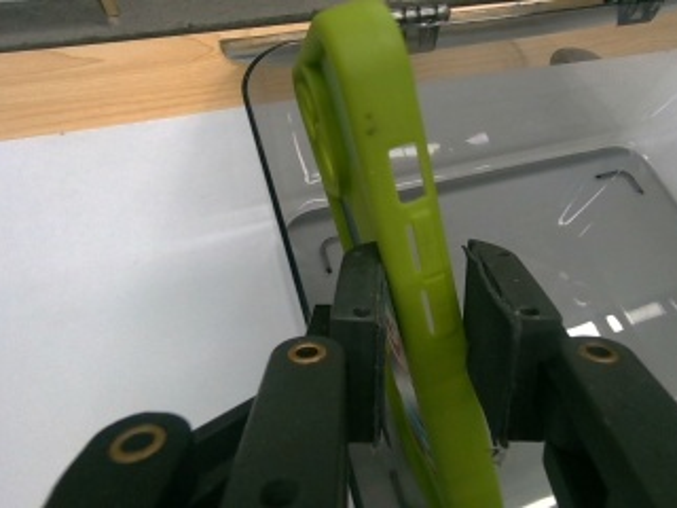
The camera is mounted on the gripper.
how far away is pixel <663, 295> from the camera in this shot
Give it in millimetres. Estimated at 220 millimetres.
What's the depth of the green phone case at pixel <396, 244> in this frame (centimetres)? 9.2 centimetres from the camera.
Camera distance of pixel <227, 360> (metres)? Around 0.202 metres.
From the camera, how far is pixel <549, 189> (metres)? It's roughly 0.250 metres from the lens.
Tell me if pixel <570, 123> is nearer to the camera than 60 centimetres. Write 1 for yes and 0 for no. 1
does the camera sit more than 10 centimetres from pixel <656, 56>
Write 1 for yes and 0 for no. 1
